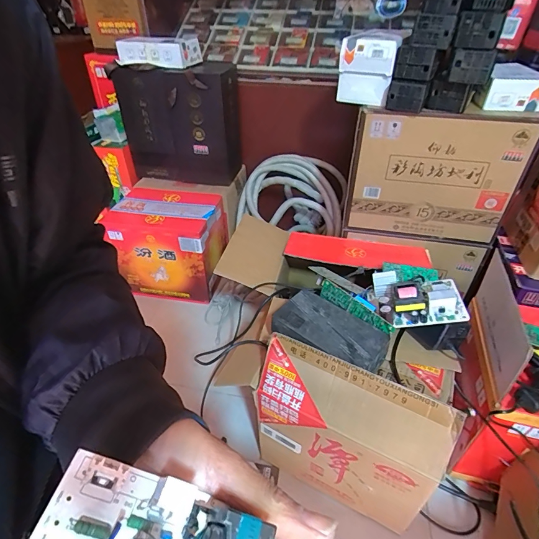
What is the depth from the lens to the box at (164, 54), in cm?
108.8
